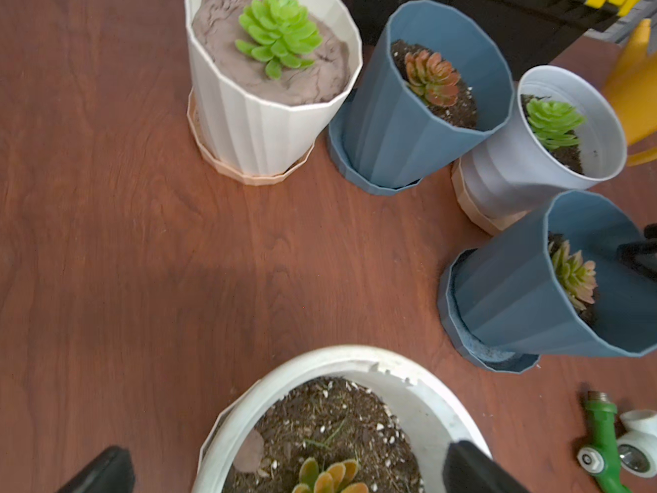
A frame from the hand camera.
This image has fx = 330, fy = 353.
For the small white pot at [435, 420], what's the left/right correction for the gripper? Tell me briefly.
=> 8.4 centimeters to the right or so.
